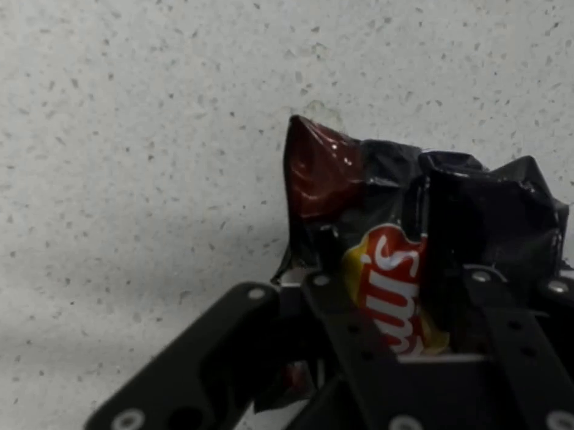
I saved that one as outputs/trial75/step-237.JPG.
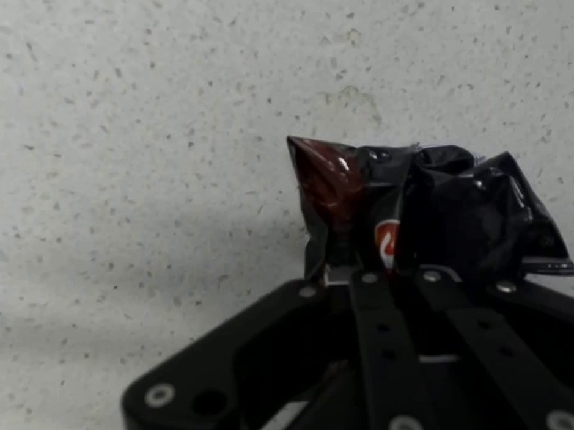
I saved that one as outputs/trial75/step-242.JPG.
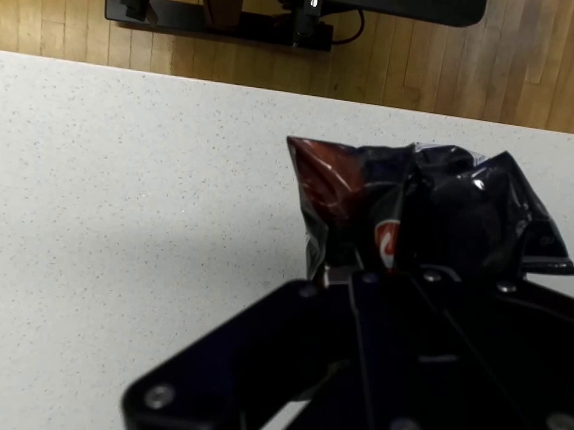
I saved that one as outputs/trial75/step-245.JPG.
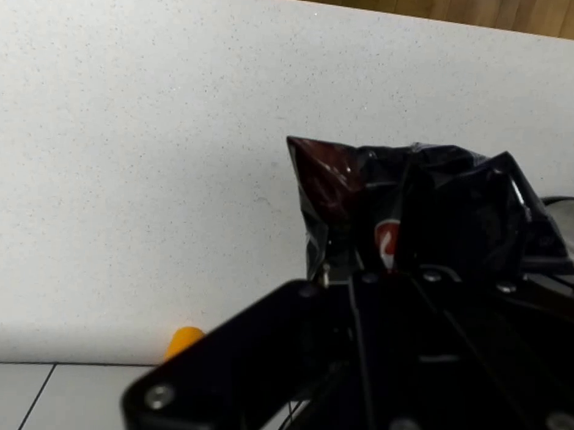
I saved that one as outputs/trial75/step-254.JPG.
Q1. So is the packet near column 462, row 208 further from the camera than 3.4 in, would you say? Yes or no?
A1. yes

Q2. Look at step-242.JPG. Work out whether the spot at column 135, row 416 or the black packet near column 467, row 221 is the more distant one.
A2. the black packet near column 467, row 221

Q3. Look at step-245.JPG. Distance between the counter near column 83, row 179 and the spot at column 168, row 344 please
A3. 8.7 in

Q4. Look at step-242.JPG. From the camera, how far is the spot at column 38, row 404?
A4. 7.8 in

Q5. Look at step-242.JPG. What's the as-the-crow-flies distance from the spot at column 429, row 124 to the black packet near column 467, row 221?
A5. 1.9 in

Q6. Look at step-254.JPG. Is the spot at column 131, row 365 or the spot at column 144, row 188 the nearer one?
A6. the spot at column 144, row 188

